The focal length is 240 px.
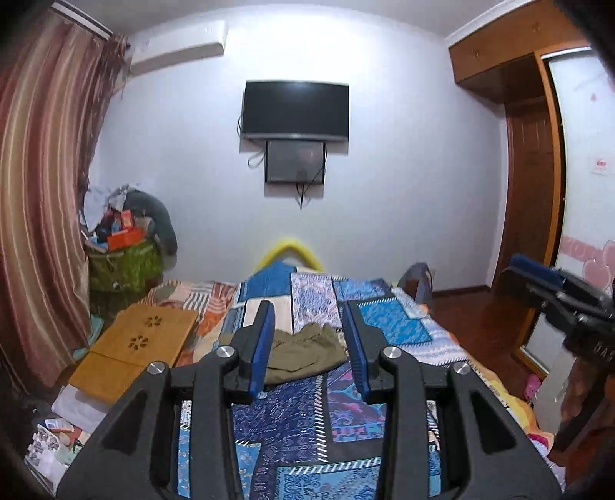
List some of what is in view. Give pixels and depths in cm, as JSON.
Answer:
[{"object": "bed", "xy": [315, 430], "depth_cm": 30.7}, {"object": "TV", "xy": [295, 109], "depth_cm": 140.4}]

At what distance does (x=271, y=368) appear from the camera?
511 mm

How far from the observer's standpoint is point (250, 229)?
1.660 meters

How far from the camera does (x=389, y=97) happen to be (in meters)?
1.486

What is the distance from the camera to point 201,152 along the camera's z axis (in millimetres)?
1475

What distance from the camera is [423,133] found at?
1588 millimetres

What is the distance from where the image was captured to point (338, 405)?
37.2cm

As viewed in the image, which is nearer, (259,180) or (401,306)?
(401,306)

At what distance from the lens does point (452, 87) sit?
1.482 meters

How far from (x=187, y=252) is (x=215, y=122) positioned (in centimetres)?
99.2

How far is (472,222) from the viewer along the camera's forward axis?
1851mm

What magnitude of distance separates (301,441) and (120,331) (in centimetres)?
73.1

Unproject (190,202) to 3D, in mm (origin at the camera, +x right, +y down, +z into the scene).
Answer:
(-864, -330, 1555)

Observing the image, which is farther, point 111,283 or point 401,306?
point 111,283

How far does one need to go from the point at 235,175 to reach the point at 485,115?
7.924ft

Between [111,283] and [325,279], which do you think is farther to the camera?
[111,283]

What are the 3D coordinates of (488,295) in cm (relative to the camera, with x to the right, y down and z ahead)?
(193.6, 51.5, 195.8)

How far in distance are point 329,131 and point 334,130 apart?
33mm
